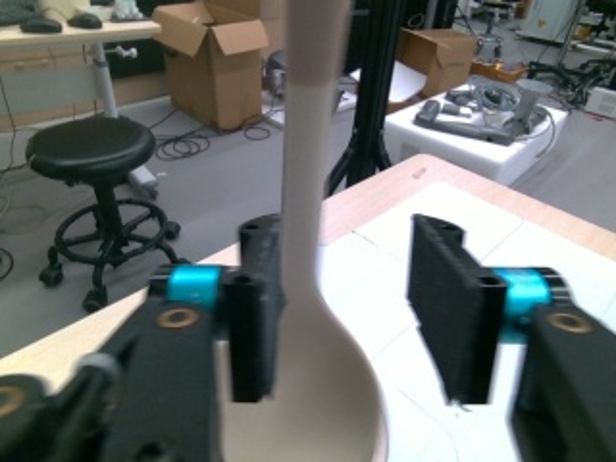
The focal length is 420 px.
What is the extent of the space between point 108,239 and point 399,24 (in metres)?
1.102

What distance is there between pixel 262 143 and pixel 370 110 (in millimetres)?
898

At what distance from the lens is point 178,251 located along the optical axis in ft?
4.721

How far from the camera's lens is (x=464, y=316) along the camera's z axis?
0.076 m

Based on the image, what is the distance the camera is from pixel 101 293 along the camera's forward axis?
1.204m

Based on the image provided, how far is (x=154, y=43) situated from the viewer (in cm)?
237.5

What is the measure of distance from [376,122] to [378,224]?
96.1 centimetres

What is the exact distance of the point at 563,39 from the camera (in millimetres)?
4176

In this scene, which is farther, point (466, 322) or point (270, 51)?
point (270, 51)

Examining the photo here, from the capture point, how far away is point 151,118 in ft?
7.648

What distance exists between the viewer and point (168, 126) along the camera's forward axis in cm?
227.1

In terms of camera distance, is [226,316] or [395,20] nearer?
[226,316]

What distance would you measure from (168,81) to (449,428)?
2495 millimetres

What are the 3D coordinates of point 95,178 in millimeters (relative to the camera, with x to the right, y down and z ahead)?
(-526, -131, 1026)

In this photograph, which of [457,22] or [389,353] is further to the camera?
[457,22]

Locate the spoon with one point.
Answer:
(308, 289)

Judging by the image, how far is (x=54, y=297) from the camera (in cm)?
124.2

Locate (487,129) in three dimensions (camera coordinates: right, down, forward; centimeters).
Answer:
(81.7, -46.0, 189.6)
